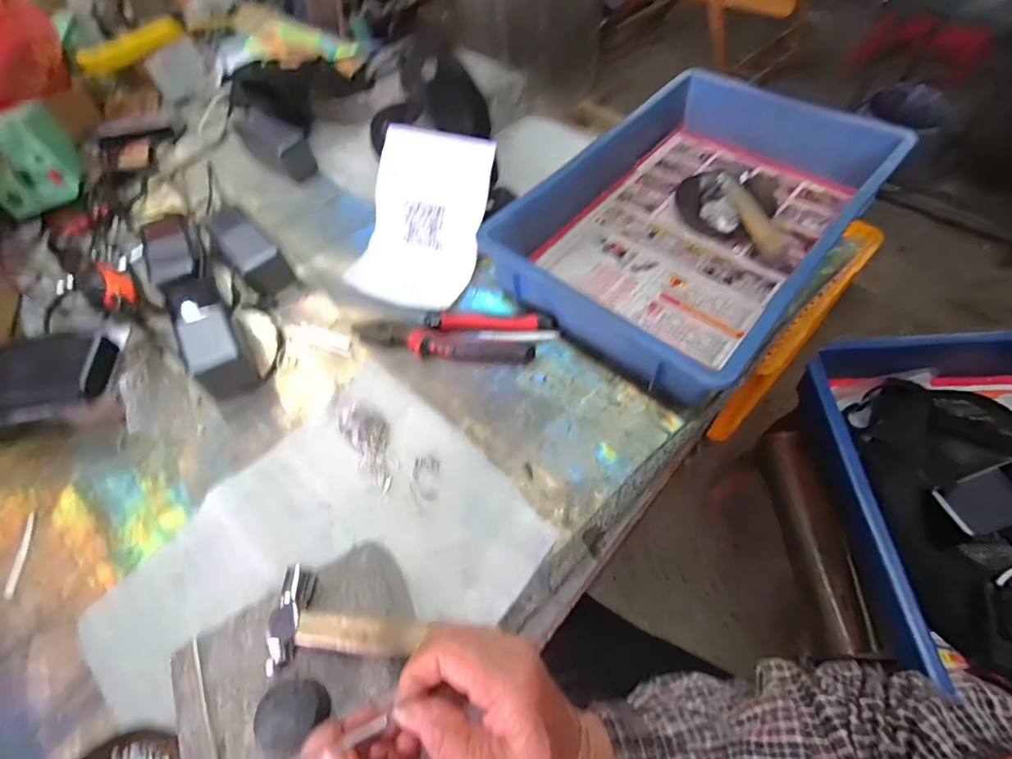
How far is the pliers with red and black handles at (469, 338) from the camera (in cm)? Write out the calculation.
Edges: (355, 333), (560, 333)
Actual size ≈ 22.1 cm
Size in pixels = 560 - 355 = 205 px
Focal length ≈ 470 px
Depth = focal length * actual size / size in pixels = 470 * 22.1 / 205 = 50.7 cm
